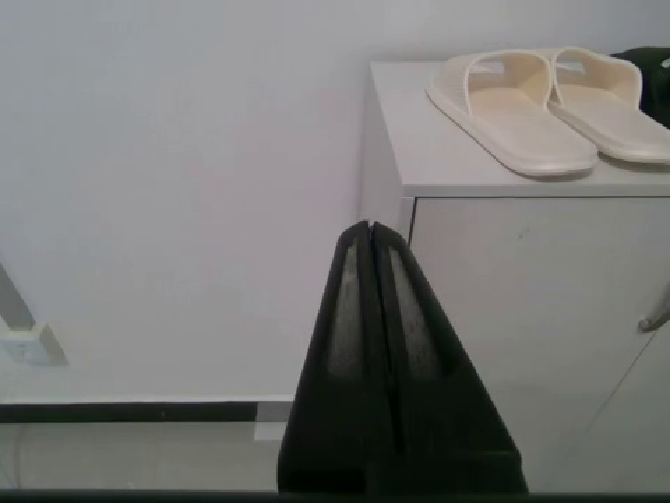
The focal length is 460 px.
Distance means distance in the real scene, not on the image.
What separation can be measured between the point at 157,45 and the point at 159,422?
0.813 metres

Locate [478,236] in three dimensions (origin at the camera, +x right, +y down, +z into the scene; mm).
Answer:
(113, -12, 360)

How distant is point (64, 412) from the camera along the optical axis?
0.983m

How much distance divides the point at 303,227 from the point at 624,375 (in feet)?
1.531

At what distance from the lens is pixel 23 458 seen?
3.123 feet

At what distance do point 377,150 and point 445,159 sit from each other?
0.120m

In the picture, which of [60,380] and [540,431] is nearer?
[540,431]

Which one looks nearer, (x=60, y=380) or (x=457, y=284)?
(x=457, y=284)

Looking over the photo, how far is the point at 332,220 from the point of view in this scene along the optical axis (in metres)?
0.708

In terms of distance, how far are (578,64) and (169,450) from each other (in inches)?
40.03

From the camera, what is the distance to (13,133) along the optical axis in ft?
1.979

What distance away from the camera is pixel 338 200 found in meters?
0.689

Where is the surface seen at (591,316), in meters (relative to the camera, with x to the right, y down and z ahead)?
(0.246, 0.063, 0.434)

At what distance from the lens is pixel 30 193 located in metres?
0.658

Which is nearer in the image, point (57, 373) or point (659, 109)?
point (659, 109)

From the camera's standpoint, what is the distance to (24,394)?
955 mm

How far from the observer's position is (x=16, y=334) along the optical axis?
808 mm

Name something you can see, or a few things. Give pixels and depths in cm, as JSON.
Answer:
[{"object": "cream slippers", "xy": [559, 104], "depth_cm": 41.1}]
